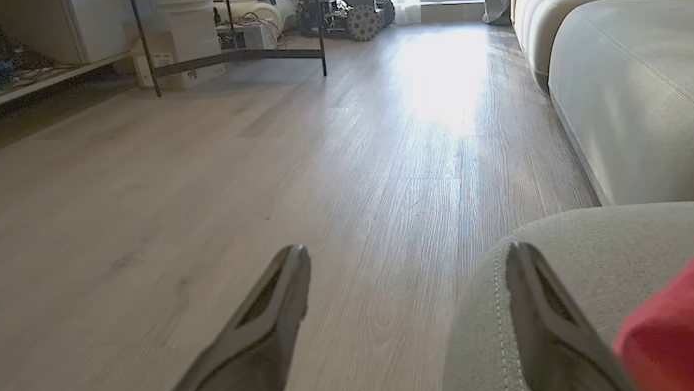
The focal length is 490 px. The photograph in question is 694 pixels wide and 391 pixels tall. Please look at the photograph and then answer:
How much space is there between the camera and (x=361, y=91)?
195.6cm

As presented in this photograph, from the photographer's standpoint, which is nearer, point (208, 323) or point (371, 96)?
point (208, 323)

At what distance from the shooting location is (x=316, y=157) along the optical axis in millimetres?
1395

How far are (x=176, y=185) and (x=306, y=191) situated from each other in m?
0.349

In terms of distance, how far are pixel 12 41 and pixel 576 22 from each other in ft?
6.714

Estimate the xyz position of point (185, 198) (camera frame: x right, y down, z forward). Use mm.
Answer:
(-381, 7, 1241)

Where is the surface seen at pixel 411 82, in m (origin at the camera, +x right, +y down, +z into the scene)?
(0.266, -0.462, 2.002)

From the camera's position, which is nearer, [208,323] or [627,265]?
[627,265]

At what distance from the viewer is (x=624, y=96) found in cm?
74.3

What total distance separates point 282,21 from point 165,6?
110.8 centimetres

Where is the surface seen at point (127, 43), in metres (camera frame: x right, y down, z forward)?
(-0.920, -0.644, 2.188)

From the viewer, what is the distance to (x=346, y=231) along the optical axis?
1020 millimetres

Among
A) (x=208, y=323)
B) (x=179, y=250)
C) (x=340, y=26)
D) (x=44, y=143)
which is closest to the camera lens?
(x=208, y=323)

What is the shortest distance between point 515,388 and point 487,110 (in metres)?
1.473

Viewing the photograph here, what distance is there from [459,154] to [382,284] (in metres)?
0.576

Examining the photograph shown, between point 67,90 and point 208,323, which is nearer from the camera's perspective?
point 208,323

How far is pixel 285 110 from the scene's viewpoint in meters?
1.822

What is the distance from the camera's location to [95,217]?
1.204 metres

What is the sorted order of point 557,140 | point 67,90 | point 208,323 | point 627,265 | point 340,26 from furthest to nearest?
point 340,26 > point 67,90 > point 557,140 > point 208,323 > point 627,265

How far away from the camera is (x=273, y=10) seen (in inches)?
117.43

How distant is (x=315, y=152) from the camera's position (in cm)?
142.3

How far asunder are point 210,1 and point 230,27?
28.0 cm

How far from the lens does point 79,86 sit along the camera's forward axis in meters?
2.504
